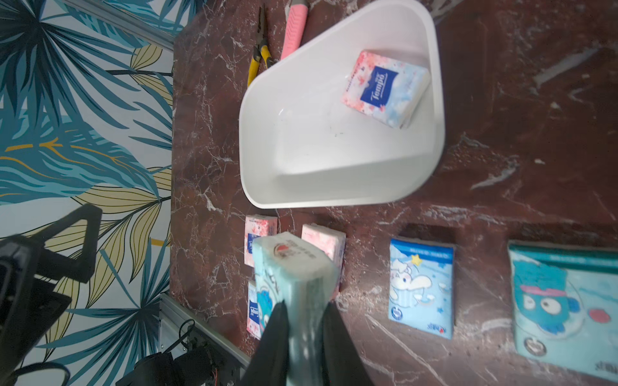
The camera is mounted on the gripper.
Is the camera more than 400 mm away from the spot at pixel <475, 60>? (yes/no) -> No.
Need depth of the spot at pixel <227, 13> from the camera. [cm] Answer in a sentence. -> In this image, the depth of the spot at pixel <227, 13> is roughly 45.8 cm.
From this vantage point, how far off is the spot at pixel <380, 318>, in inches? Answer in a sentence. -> The spot at pixel <380, 318> appears at a camera distance of 9.7 in.
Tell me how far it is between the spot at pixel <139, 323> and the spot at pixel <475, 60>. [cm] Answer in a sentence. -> The spot at pixel <139, 323> and the spot at pixel <475, 60> are 88.9 cm apart.
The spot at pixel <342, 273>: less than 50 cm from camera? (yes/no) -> Yes.
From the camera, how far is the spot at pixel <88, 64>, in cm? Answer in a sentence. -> From the lens, the spot at pixel <88, 64> is about 55.0 cm away.
